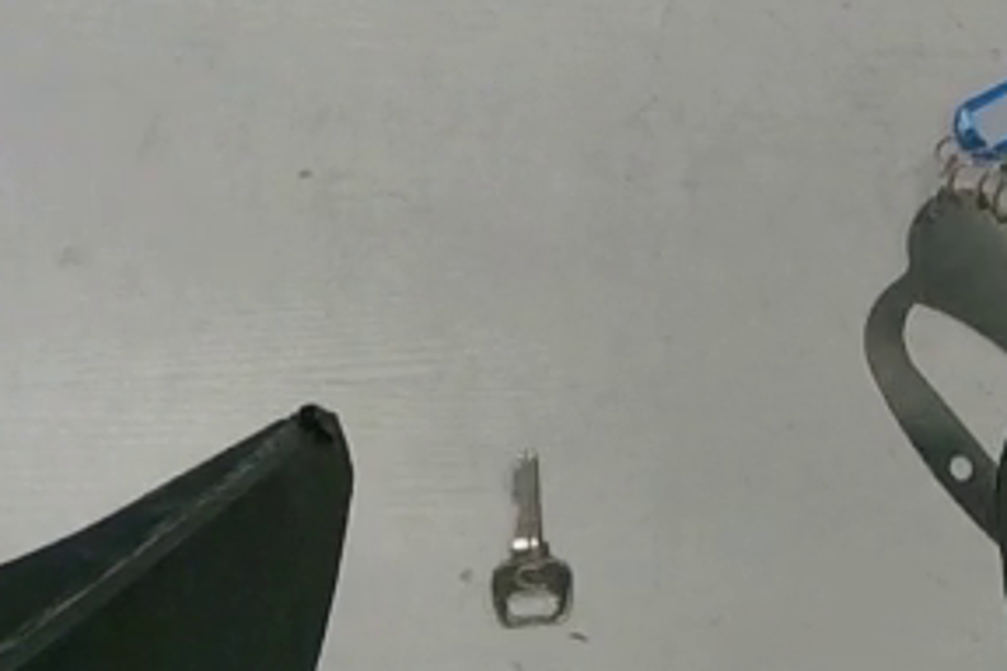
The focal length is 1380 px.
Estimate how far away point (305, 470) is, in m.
0.139
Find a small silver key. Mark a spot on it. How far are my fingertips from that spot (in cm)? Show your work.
Where the fingertips would meet: at (663, 453), depth ≈ 14.9 cm
Small silver key: at (533, 592), depth ≈ 41.6 cm
Ahead = object depth − fingertip depth = 41.6 − 14.9 = 26.7 cm
Right of the fingertips ≈ -4.8 cm
Down from the fingertips ≈ 7.3 cm
Straight-line distance = √(ahead² + right² + down²) = √(26.7² + (-4.8)² + 7.3²) = 28.1 cm
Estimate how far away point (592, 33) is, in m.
0.458
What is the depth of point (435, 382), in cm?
42.2
